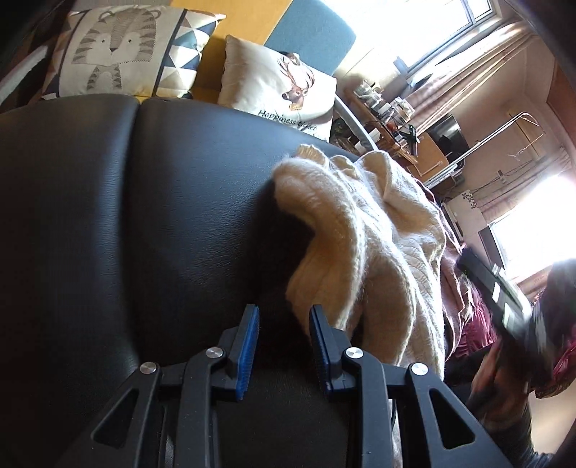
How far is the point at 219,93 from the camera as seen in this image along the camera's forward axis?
0.538m

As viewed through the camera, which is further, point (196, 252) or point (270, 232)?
point (270, 232)

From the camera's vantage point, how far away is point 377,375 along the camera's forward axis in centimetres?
6.1

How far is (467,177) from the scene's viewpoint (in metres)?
2.042

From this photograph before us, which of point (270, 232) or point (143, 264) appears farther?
point (270, 232)

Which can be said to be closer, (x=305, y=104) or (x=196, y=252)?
(x=196, y=252)

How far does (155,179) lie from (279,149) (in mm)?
192

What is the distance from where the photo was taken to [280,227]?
0.748 ft

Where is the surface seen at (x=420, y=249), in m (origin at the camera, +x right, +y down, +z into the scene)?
(0.243, 0.000, 0.338)

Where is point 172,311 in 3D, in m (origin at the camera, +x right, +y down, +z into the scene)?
(-0.077, 0.043, 0.135)

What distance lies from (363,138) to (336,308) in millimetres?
804

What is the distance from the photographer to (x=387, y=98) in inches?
48.42

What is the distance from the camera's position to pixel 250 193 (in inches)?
8.88

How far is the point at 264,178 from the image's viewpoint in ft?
0.821

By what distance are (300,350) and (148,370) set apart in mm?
139

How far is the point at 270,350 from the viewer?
0.162 metres

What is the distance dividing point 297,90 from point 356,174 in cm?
50.0

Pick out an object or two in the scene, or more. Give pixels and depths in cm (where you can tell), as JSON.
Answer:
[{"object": "black leather seat", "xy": [126, 215], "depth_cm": 14.1}, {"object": "cream knit sweater", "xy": [360, 230]}]
